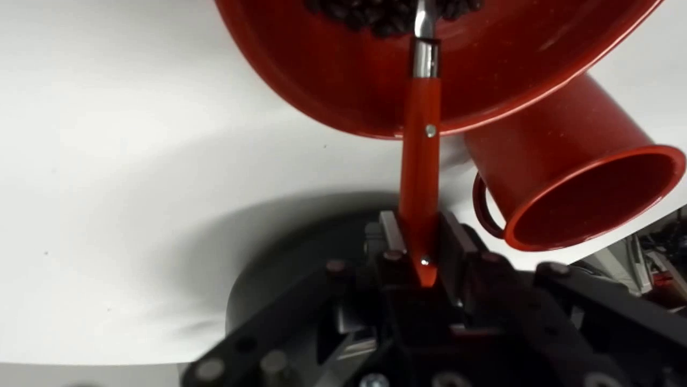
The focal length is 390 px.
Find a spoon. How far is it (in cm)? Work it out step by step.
Location: (422, 160)
Edges: (402, 143), (439, 144)
Size in the image = sqrt((439 - 402)^2 + (144 - 143)^2) = 37 px
Real size: about 1.4 cm
Depth = focal length * real size / size in the image = 390 * 1.4 / 37 = 14.8 cm
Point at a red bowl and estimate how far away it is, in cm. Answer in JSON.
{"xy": [332, 97], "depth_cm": 16.3}
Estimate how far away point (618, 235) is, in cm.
45.0
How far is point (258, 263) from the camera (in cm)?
30.3
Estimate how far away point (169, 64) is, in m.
0.185
